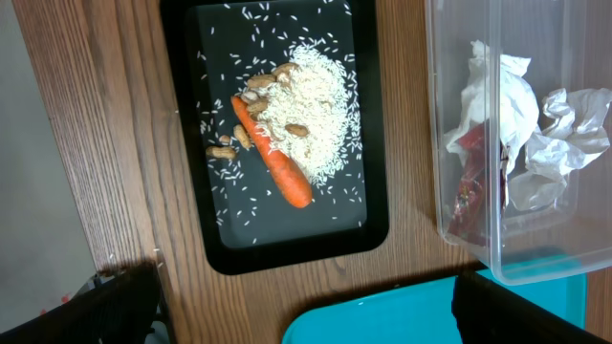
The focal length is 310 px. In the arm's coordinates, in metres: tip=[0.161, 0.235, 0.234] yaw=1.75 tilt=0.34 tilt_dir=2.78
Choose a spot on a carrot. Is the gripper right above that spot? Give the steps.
Carrot: pixel (292, 182)
Going straight down, the gripper lands at: (265, 168)
Gap right in the image ≈ 0.026 m
Gap up in the image ≈ -0.013 m
Image right, in the arm's axes = (cos(yaw), sin(yaw)) = (cos(1.75), sin(1.75)) = (-0.178, 0.984)
Image up, in the arm's axes = (-sin(yaw), cos(yaw)) = (-0.984, -0.178)
Move = gap right × image right + gap up × image up = 0.026 × (-0.178, 0.984) + (-0.013) × (-0.984, -0.178) = (0.008, 0.028) m
Goal = tip + move = (0.161, 0.235) + (0.008, 0.028) = (0.169, 0.263) m
Length of the move = √(0.008² + 0.028²) = 0.029 m
Lined up (within 0.02 m)? 0.029 ≥ 0.02, so no
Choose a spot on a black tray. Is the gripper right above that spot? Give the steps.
Black tray: pixel (338, 227)
Going straight down, the gripper lands at: (265, 168)
Gap right in the image ≈ 0.083 m
Gap up in the image ≈ -0.071 m
Image right, in the arm's axes = (cos(yaw), sin(yaw)) = (cos(1.75), sin(1.75)) = (-0.178, 0.984)
Image up, in the arm's axes = (-sin(yaw), cos(yaw)) = (-0.984, -0.178)
Move = gap right × image right + gap up × image up = 0.083 × (-0.178, 0.984) + (-0.071) × (-0.984, -0.178) = (0.055, 0.094) m
Goal = tip + move = (0.161, 0.235) + (0.055, 0.094) = (0.216, 0.329) m
Length of the move = √(0.055² + 0.094²) = 0.109 m
Lined up (within 0.02 m)? 0.109 ≥ 0.02, so no
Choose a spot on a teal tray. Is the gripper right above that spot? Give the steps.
Teal tray: pixel (400, 315)
Going straight down, the gripper lands at: (265, 168)
Gap right in the image ≈ 0.167 m
Gap up in the image ≈ -0.193 m
Image right, in the arm's axes = (cos(yaw), sin(yaw)) = (cos(1.75), sin(1.75)) = (-0.178, 0.984)
Image up, in the arm's axes = (-sin(yaw), cos(yaw)) = (-0.984, -0.178)
Move = gap right × image right + gap up × image up = 0.167 × (-0.178, 0.984) + (-0.193) × (-0.984, -0.178) = (0.160, 0.199) m
Goal = tip + move = (0.161, 0.235) + (0.160, 0.199) = (0.321, 0.434) m
Length of the move = √(0.160² + 0.199²) = 0.255 m
Lined up (within 0.02 m)? 0.255 ≥ 0.02, so no
